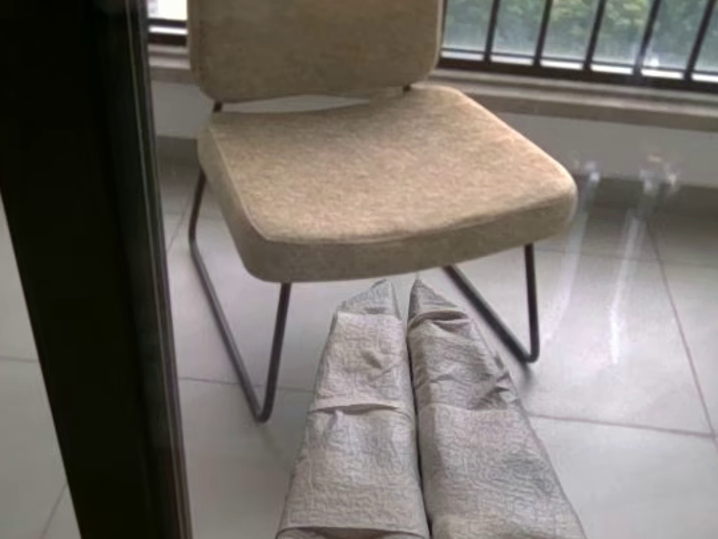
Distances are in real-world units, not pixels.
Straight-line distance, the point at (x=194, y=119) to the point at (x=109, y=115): 169 cm.
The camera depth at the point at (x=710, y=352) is 179 cm.
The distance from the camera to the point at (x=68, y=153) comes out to 55 cm.
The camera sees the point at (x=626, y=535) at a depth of 141 cm.
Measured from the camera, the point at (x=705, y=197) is 225 cm away.
